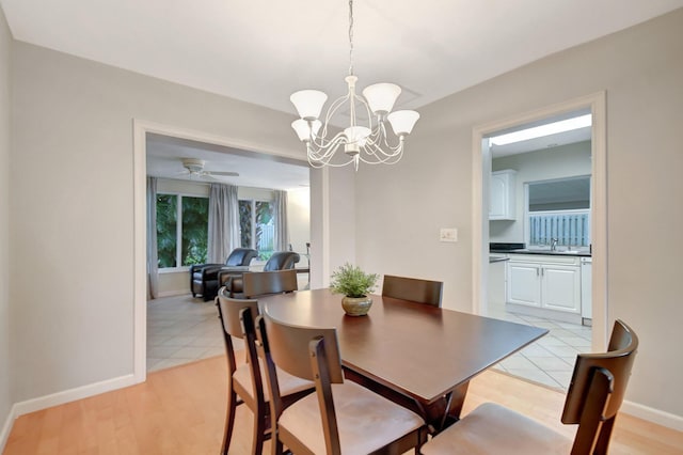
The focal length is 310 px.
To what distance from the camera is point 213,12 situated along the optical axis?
182 centimetres

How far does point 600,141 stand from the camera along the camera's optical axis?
208 cm

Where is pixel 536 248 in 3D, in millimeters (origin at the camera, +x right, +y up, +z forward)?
(3139, -335, 5035)

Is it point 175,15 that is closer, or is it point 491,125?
point 175,15

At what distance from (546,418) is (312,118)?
7.62 ft

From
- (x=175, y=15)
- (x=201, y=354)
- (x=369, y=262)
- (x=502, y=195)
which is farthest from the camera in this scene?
(x=502, y=195)

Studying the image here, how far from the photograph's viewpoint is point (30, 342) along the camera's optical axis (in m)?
2.08

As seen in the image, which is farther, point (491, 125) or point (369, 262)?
point (369, 262)

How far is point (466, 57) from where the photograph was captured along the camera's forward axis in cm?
229

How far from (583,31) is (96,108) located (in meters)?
3.40

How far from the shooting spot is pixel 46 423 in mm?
1946

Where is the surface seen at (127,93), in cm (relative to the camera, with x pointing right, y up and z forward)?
(-167, 104, 243)

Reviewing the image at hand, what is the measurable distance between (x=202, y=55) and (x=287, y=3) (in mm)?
871

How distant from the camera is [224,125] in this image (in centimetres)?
290

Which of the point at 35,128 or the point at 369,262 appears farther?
the point at 369,262

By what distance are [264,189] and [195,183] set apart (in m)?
1.71

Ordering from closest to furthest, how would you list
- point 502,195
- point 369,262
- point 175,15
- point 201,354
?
point 175,15
point 201,354
point 369,262
point 502,195

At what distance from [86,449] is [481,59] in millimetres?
3521

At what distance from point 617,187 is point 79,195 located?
12.1ft

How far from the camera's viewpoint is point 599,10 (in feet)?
5.94

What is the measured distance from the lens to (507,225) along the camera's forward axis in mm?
5270

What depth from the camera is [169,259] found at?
634 cm

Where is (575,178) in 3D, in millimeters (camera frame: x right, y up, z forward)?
(3392, 703, 4523)
